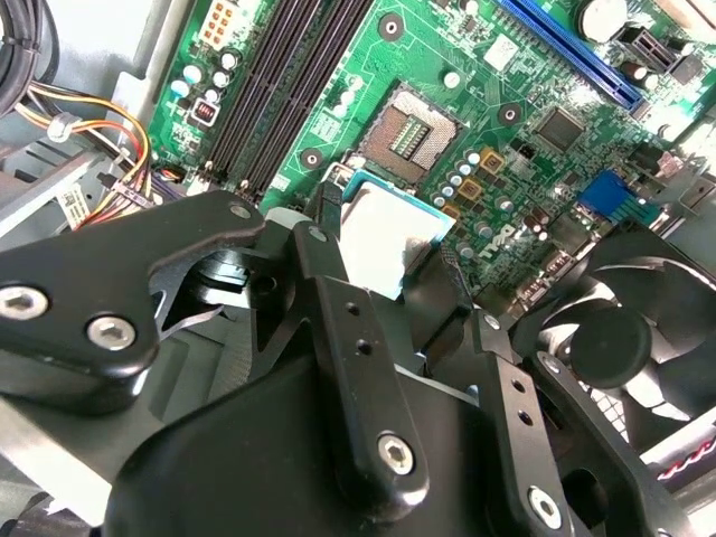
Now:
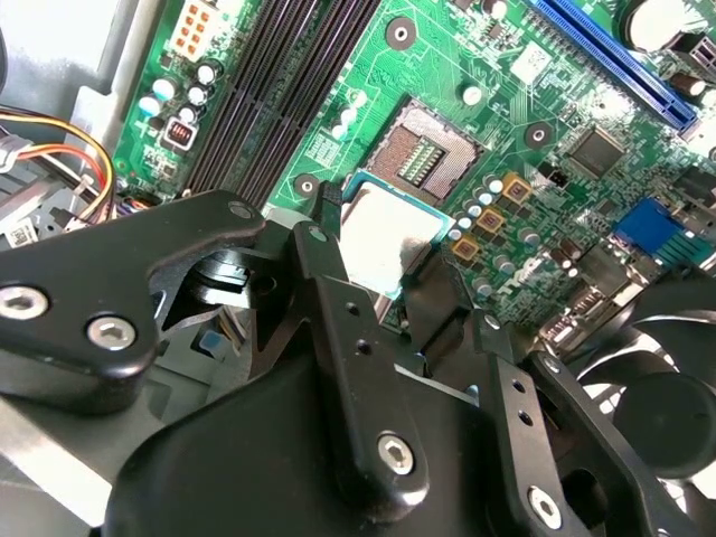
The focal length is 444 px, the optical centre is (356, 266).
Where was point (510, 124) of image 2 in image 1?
[485, 105]
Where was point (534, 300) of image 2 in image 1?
[511, 263]
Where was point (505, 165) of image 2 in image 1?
[481, 140]
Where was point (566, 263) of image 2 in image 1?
[537, 227]
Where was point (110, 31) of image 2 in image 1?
[146, 26]
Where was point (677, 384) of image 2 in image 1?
[618, 315]
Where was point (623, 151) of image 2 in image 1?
[583, 129]
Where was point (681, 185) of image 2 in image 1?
[634, 158]
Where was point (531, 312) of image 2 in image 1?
[509, 275]
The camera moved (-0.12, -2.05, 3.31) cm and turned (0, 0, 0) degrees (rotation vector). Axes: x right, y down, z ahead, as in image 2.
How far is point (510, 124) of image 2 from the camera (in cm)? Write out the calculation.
Match in image 1: (485, 105)
Lens distortion: small
With the camera's turn undone = (485, 105) rotated by (0, 0, 0) degrees = (485, 105)
Disparity in x = 485 − 510 = -25 px
Pixels from centre = 485 − 356 = 129 px
Depth = (focal length × move right − pixels from centre × move ahead) / disparity = (444 × (-0.12) − 129 × 3.31) / (-25) = (-53.28 − 426.99) / (-25) = -480.27 / (-25) = 19.2 cm
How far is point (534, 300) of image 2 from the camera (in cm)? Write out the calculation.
Match in image 1: (511, 263)
Lens distortion: small
With the camera's turn undone = (511, 263) rotated by (0, 0, 0) degrees = (511, 263)
Disparity in y = 263 − 300 = -37 px
Pixels from centre = 263 − 266 = -3 px
Depth = (focal length × move down − pixels from centre × move ahead) / disparity = (444 × (-2.05) − (-3) × 3.31) / (-37) = (-910.2 − (-9.93)) / (-37) = -900.27 / (-37) = 24.3 cm
